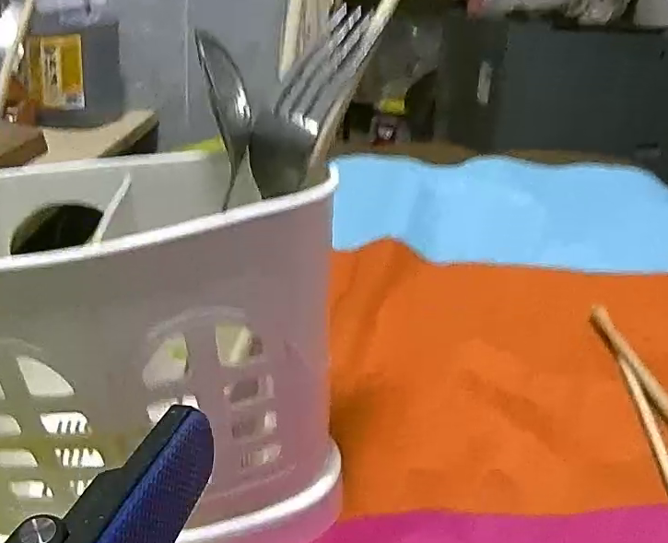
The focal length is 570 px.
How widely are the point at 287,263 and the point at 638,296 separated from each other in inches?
10.58

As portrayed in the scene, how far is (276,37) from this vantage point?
0.72 meters

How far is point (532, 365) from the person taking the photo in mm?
272

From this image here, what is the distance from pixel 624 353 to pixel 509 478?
4.15 inches

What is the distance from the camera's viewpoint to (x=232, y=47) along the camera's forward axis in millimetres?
720

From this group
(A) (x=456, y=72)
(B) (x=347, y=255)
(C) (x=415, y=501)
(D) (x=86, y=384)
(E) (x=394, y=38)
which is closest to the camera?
(D) (x=86, y=384)

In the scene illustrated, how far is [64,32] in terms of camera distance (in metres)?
0.61

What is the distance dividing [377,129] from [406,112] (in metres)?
0.11

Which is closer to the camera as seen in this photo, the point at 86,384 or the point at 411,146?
the point at 86,384

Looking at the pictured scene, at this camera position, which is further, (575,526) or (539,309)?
(539,309)

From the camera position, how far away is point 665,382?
25.2cm

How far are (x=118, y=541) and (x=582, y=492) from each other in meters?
0.19

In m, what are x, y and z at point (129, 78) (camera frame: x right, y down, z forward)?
(-0.300, -0.265, 0.736)

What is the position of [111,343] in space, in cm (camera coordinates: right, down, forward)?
(-5.6, 1.8, 13.2)

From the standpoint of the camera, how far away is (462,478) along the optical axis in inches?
8.39

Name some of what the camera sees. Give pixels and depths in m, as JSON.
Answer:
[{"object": "chopsticks", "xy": [650, 440], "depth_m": 0.218}, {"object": "caddy stand metal forks", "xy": [318, 80], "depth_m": 0.159}, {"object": "spoon", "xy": [226, 99], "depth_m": 0.156}]

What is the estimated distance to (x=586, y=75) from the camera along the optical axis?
1065 millimetres

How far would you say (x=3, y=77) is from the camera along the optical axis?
0.563ft
